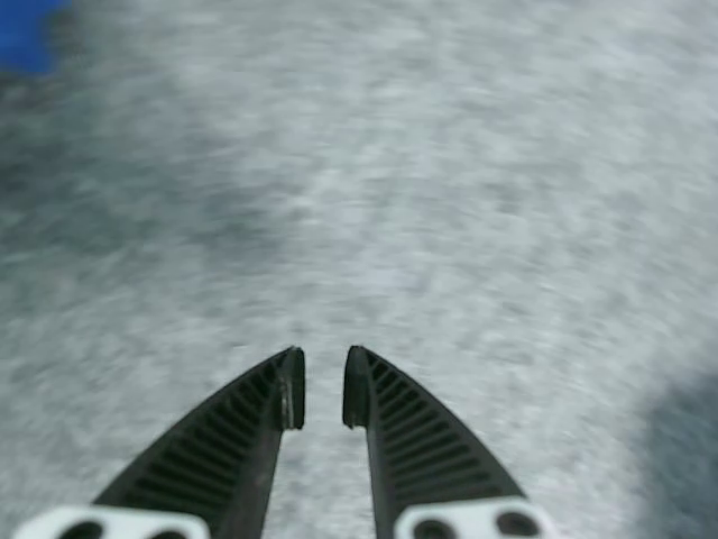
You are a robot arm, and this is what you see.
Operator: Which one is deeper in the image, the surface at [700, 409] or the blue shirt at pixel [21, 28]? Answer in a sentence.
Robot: For the blue shirt at pixel [21, 28] versus the surface at [700, 409], the deeper object is the surface at [700, 409].
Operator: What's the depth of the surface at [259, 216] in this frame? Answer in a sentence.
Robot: Measured from the camera, the surface at [259, 216] is 0.164 m away.
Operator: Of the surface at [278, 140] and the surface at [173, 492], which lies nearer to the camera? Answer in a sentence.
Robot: Of the surface at [278, 140] and the surface at [173, 492], the lower depth value goes to the surface at [173, 492].
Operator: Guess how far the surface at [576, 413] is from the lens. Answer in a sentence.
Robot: The camera is separated from the surface at [576, 413] by 0.174 m.
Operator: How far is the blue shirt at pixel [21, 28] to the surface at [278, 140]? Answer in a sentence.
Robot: In the real scene, the blue shirt at pixel [21, 28] and the surface at [278, 140] are separated by 0.081 m, point to point.
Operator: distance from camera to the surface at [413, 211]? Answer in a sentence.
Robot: The z-distance from the camera to the surface at [413, 211] is 0.163 m.
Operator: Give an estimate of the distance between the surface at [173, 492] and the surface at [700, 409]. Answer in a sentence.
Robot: As the crow flies, the surface at [173, 492] to the surface at [700, 409] is 0.173 m.
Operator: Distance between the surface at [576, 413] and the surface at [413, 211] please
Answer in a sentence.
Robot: The estimated distance from the surface at [413, 211] to the surface at [576, 413] is 0.089 m.
